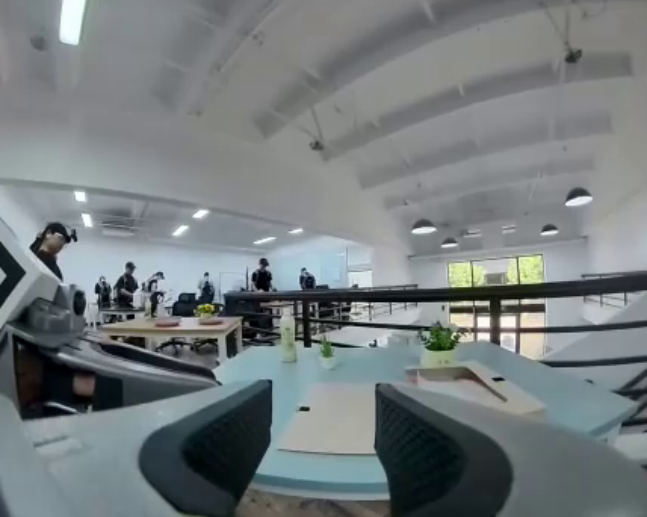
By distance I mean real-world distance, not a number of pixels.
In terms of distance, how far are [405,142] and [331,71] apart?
82.77 inches

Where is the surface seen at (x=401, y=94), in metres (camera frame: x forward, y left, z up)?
(2.945, -1.132, 2.447)

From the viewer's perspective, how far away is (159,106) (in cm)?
234.5

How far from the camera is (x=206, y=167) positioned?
3150 millimetres

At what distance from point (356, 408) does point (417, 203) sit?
5.982 meters

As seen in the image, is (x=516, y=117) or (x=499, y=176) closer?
(x=516, y=117)

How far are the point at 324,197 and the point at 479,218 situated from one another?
13.895ft

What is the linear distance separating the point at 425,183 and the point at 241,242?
16.035 ft

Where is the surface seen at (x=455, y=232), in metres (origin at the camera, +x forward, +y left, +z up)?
(5.903, -3.696, 0.789)

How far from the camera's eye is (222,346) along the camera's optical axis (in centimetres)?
167.7

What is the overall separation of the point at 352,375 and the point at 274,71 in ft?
10.829

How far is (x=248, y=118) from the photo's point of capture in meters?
3.219

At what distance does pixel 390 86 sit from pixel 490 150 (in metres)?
2.378

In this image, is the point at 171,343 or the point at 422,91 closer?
the point at 422,91

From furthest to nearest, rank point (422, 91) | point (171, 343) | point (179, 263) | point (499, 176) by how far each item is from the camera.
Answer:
point (179, 263) > point (499, 176) > point (171, 343) > point (422, 91)

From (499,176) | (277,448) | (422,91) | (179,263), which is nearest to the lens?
(277,448)

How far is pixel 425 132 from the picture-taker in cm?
367.5

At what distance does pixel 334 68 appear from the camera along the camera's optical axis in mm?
2458

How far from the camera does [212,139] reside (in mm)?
3189

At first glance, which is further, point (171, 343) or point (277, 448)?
point (171, 343)

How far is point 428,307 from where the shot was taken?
21.400 feet

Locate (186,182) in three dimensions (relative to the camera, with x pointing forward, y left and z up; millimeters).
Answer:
(2956, 1947, 1118)

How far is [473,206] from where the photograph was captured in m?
5.475
